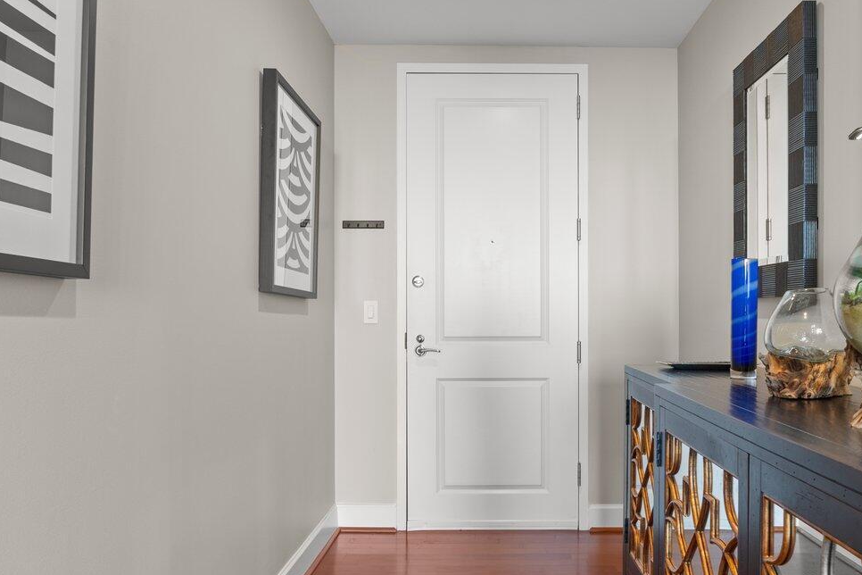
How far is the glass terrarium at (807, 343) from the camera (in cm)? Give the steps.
Edge pixels: (807, 288), (807, 399)
Physical size: about 21.0 cm
Apparent size = 399 - 288 = 111 px
Focal length: about 760 px
Distance from the camera = focal length * physical size / apparent size = 760 * 21.0 / 111 = 143.8 cm
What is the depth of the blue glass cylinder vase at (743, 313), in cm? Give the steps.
Edge pixels: (745, 257), (742, 382)
Physical size: about 32.6 cm
Apparent size = sqrt((745 - 742)^2 + (382 - 257)^2) = 125 px
Distance from the camera = focal length * physical size / apparent size = 760 * 32.6 / 125 = 198.2 cm
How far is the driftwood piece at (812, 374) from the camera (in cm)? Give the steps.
Edge pixels: (765, 376), (851, 373)
Physical size: about 16.2 cm
Apparent size = sqrt((851 - 765)^2 + (376 - 373)^2) = 86 px
Distance from the camera = focal length * physical size / apparent size = 760 * 16.2 / 86 = 143.2 cm
